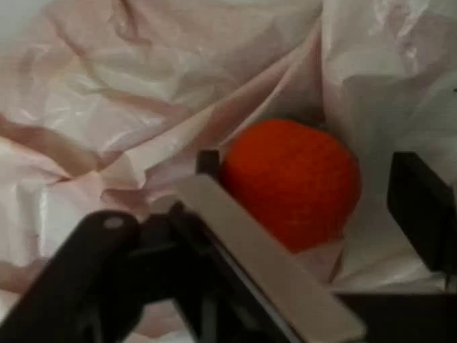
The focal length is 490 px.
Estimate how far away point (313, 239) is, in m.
0.145
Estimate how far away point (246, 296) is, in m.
0.086
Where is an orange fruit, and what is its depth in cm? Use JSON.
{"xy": [292, 181], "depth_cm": 14.0}
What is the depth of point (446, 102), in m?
0.160
